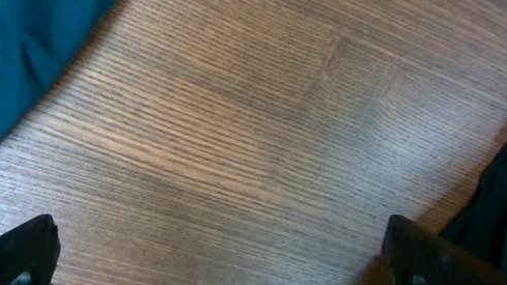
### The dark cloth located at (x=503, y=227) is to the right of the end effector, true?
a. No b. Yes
b

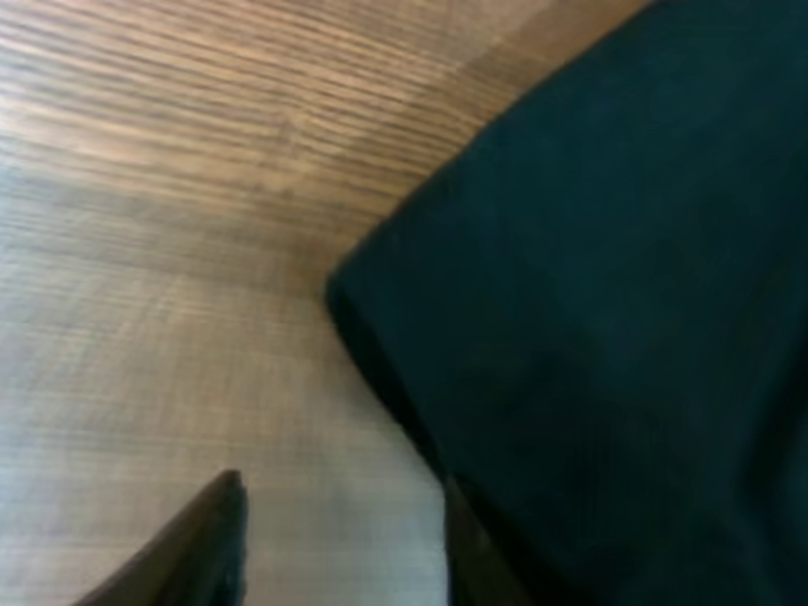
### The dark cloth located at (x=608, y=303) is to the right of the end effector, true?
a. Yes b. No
a

